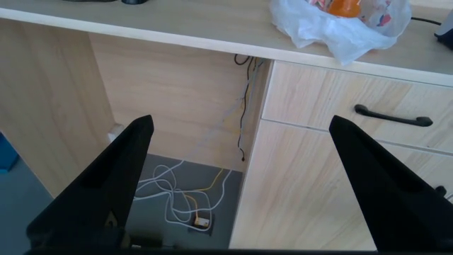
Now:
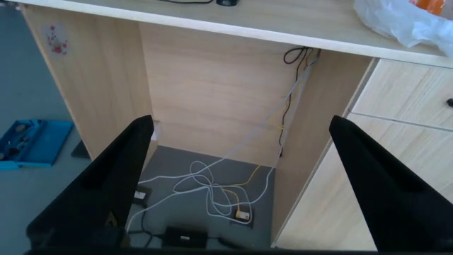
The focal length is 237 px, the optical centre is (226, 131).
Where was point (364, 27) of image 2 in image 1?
[270, 26]
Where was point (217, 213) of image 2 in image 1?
[176, 220]
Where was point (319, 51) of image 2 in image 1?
hidden
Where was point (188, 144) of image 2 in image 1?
[152, 147]
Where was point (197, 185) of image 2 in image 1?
[158, 191]
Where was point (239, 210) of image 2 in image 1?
[198, 217]
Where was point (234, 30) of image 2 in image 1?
[113, 31]
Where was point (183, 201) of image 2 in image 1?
[142, 207]
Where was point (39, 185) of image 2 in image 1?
out of view
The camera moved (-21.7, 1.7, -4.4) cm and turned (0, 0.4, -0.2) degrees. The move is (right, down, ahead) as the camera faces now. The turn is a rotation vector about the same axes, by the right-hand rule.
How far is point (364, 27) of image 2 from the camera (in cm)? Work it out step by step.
Same point in image 1: (270, 26)
Lens distortion: small
With the camera's turn undone = (270, 26) rotated by (0, -0.4, 0.2) degrees = (269, 26)
Parallax in x = 269 - 364 = -95 px
Pixels from centre = 269 - 226 = 43 px
Depth = (focal length * move right - pixels from centre * move ahead) / parallax = (237 * (-21.7) - 43 * (-4.4)) / (-95) = (-5142.9 - (-189.2)) / (-95) = -4953.7 / (-95) = 52.1 cm
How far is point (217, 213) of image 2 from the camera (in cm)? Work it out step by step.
Same point in image 1: (176, 220)
Lens distortion: small
With the camera's turn undone = (176, 220) rotated by (0, -0.4, 0.2) degrees = (174, 220)
Parallax in x = 174 - 217 = -43 px
Pixels from centre = 174 - 226 = -52 px
Depth = (focal length * move right - pixels from centre * move ahead) / parallax = (237 * (-21.7) - (-52) * (-4.4)) / (-43) = (-5142.9 - 228.8) / (-43) = -5371.7 / (-43) = 124.9 cm
